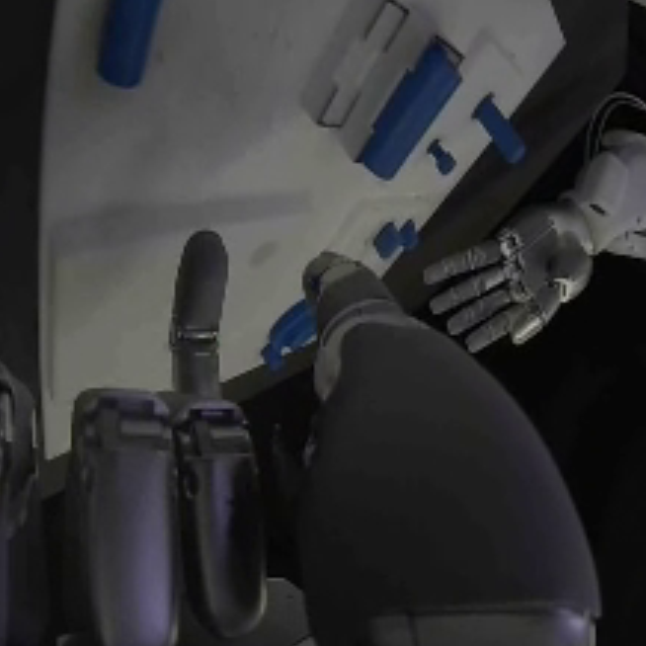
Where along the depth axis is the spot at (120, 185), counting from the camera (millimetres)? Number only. 136
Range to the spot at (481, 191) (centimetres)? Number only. 49
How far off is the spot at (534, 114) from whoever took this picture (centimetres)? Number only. 41
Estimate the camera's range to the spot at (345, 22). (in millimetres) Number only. 150
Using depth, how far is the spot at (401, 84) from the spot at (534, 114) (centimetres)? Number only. 32
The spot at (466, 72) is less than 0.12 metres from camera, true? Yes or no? no
